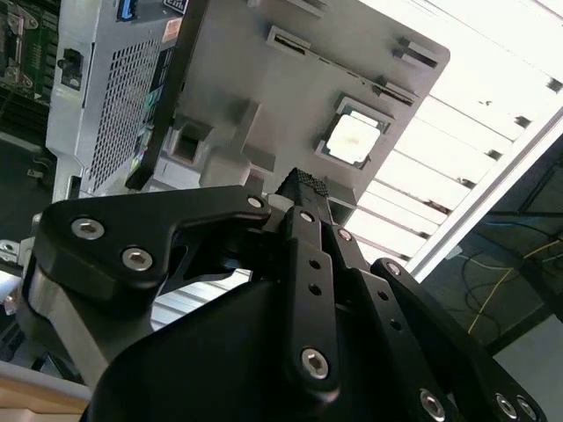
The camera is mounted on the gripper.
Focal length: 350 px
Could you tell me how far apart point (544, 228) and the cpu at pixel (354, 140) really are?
136 cm
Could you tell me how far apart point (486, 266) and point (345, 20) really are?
147 cm
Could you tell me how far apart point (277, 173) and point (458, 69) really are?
20 cm
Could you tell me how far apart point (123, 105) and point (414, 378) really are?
25 cm
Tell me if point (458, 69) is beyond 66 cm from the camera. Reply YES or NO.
NO
